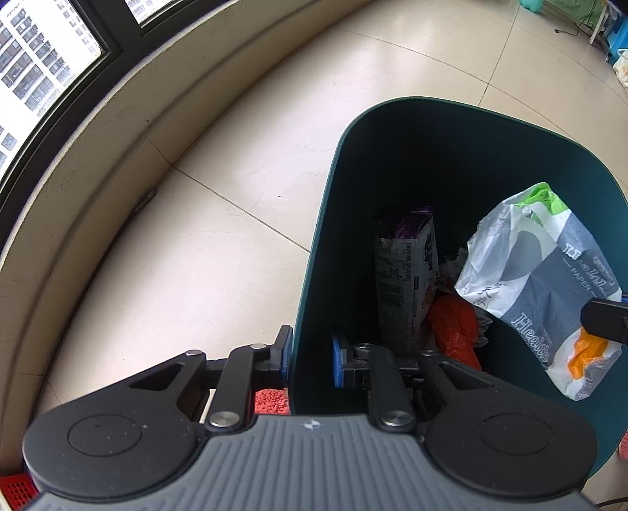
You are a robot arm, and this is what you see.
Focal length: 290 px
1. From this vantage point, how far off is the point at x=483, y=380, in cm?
7.7 cm
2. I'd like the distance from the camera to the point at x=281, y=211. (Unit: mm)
456 mm
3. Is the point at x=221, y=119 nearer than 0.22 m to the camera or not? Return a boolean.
false
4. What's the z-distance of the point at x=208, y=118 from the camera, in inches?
21.0 in
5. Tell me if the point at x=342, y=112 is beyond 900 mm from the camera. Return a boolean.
false
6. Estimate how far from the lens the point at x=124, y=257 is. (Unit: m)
0.476 m
